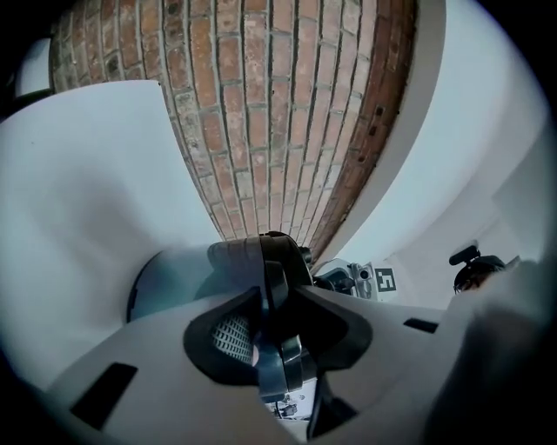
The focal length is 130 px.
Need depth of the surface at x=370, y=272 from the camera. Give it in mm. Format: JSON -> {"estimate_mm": 226}
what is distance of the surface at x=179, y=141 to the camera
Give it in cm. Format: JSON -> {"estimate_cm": 27.9}
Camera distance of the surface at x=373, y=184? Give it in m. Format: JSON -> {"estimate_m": 0.466}
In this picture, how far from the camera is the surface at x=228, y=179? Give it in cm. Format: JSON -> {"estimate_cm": 41.0}
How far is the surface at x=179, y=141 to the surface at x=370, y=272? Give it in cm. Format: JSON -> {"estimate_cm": 55.9}
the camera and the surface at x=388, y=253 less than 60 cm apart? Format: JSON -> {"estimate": false}
